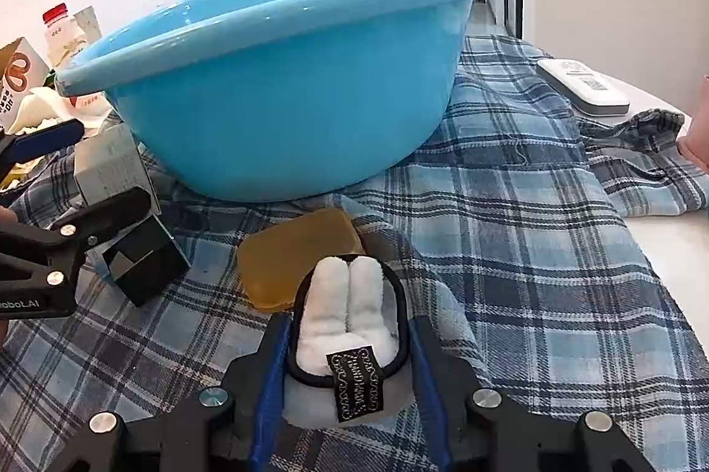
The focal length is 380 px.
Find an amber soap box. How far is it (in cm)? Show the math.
Pixel: (296, 259)
Edges: (240, 285), (357, 232)
Apparent size = √((357 - 240)² + (285 - 232)²) = 128 px
Real size ≈ 6.1 cm
Distance from the camera = focal length × real size / apparent size = 380 × 6.1 / 128 = 18.1 cm
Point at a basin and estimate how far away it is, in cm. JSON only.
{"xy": [287, 120], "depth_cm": 16.2}
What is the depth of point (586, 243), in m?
0.166
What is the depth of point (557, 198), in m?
0.189
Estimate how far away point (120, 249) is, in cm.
18.1
